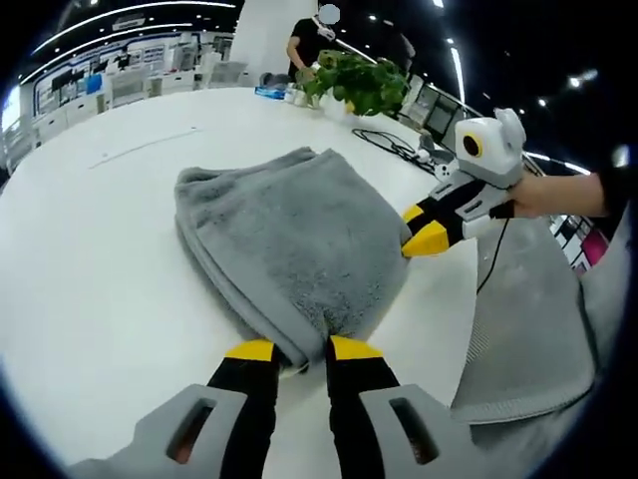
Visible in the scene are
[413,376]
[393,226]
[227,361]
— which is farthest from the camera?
[393,226]

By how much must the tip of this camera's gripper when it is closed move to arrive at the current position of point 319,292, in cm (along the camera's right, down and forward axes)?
(0.7, -2.0, 0.3)

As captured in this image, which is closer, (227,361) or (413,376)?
(227,361)

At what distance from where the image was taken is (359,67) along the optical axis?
493 millimetres

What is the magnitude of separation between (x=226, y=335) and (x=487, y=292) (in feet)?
1.193

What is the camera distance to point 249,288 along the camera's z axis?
0.118m

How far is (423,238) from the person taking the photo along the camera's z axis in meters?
0.181

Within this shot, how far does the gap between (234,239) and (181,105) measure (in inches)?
26.11

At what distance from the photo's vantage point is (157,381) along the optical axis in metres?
0.087

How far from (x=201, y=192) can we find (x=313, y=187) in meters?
0.099

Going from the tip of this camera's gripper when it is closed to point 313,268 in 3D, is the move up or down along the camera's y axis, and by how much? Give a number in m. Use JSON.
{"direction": "up", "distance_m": 0.033}

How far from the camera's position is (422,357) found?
155 mm

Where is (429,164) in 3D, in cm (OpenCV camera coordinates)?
(40.9, -27.3, 61.8)

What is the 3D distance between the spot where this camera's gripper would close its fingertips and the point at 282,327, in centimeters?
2.4

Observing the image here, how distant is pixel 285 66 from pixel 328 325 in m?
3.179

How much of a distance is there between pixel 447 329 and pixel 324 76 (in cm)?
74.5

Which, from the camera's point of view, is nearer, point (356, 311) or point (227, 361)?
point (227, 361)

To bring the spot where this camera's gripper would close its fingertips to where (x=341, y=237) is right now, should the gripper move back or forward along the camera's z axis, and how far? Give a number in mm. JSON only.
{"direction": "forward", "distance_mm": 38}

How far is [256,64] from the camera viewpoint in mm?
2055

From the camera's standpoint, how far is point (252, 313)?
0.111m

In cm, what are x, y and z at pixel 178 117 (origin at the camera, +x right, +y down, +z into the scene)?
(-33.9, -32.0, 39.0)

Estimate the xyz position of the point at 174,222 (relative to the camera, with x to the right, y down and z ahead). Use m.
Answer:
(-0.138, -0.021, 0.181)

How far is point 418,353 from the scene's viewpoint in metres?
0.158

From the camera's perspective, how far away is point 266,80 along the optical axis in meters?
0.730

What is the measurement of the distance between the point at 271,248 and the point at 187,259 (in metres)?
0.083

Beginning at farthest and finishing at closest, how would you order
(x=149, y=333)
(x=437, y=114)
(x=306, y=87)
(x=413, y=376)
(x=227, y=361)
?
(x=437, y=114) → (x=306, y=87) → (x=413, y=376) → (x=149, y=333) → (x=227, y=361)

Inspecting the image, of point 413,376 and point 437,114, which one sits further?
point 437,114
